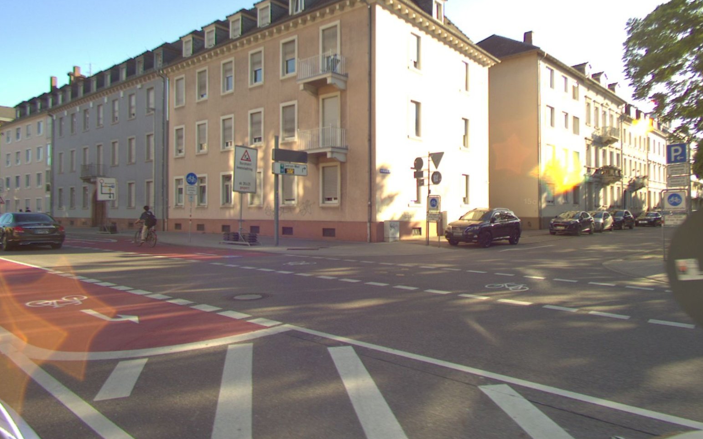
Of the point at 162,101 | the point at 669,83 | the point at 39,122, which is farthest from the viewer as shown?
the point at 39,122

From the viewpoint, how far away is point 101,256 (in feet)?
49.4

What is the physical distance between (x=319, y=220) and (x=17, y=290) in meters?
15.0

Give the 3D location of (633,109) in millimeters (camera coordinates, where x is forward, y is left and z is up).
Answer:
(53166, -34211, 12946)

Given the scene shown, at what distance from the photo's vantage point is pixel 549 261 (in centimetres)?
1371

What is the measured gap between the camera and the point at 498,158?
35.3 meters

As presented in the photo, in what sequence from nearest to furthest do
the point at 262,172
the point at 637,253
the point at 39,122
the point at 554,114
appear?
the point at 637,253, the point at 262,172, the point at 554,114, the point at 39,122

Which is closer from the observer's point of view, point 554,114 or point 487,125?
point 487,125

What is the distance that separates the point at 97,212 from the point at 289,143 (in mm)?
25108

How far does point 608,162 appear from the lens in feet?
148

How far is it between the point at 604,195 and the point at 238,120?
119 feet

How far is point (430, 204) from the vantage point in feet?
79.4

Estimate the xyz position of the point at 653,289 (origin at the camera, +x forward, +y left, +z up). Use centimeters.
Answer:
(826, -561, -127)

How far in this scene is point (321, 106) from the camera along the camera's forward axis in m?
22.7

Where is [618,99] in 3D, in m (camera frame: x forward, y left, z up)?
(46.15, -28.16, 12.31)

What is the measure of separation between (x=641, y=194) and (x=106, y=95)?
58918mm

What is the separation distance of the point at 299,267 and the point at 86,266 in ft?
18.2

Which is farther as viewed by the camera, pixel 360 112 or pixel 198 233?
pixel 198 233

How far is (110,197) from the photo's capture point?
32.7 metres

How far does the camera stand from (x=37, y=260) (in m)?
13.8

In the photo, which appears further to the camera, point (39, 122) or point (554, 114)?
point (39, 122)

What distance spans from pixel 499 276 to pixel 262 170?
18060 mm

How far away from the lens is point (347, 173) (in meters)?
21.6
